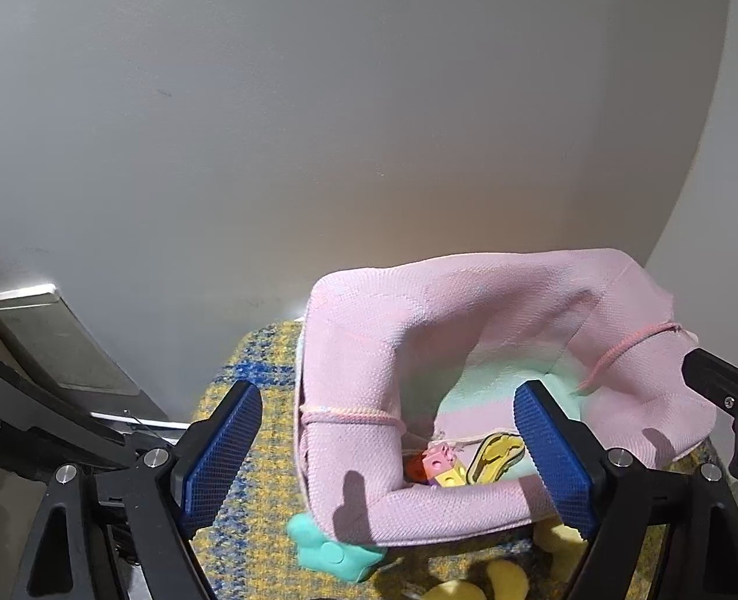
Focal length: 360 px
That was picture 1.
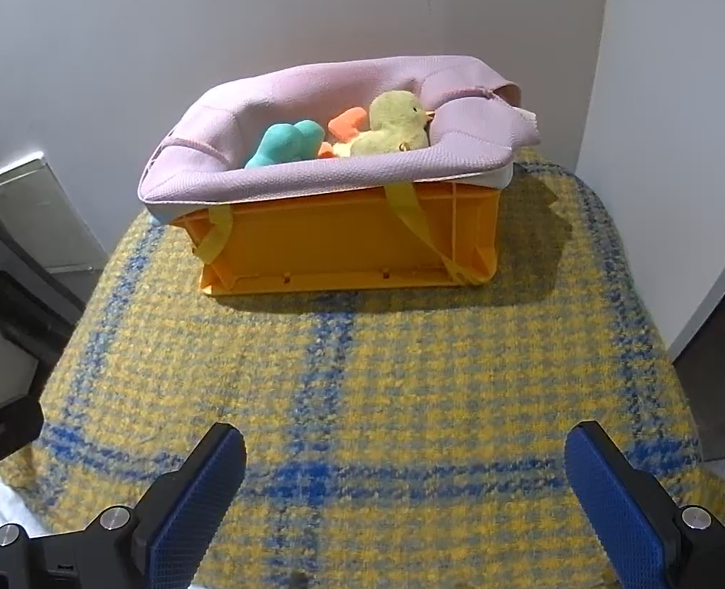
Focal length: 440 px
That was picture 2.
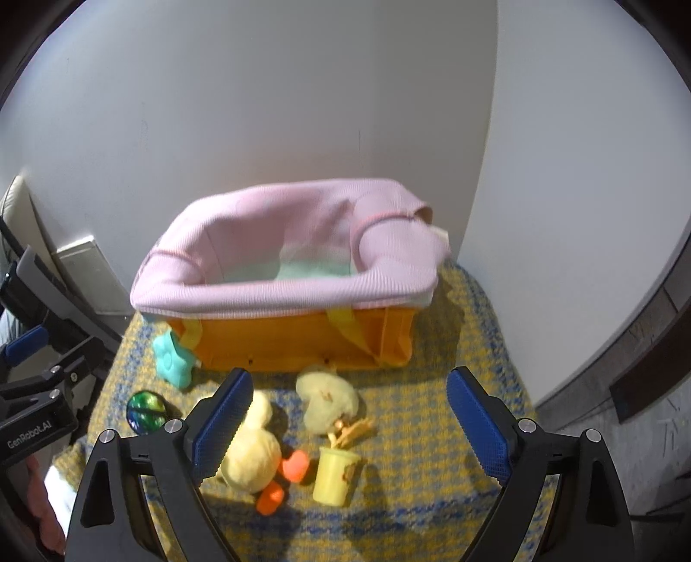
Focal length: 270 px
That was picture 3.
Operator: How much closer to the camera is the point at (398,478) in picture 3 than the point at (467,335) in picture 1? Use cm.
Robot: 6.9 cm
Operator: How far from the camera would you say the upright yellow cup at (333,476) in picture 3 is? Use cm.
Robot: approximately 20.8 cm
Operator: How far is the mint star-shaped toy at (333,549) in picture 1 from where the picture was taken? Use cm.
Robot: approximately 22.8 cm
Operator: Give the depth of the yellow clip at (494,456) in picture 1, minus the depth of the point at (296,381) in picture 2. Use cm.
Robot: -5.9 cm
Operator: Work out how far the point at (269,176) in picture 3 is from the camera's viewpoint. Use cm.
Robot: approximately 39.0 cm
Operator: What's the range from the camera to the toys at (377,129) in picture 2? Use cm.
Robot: approximately 34.3 cm
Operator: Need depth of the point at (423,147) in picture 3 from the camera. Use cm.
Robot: approximately 36.1 cm
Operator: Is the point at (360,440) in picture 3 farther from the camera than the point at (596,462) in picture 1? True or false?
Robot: true
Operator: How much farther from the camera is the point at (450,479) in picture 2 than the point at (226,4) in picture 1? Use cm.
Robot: 10.8 cm
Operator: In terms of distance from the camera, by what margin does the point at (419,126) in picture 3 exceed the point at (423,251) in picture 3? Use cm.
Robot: approximately 10.7 cm
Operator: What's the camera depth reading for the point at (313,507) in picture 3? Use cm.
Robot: approximately 19.8 cm
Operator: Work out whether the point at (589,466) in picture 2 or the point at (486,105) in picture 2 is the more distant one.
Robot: the point at (486,105) in picture 2
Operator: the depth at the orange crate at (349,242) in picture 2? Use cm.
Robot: approximately 37.1 cm
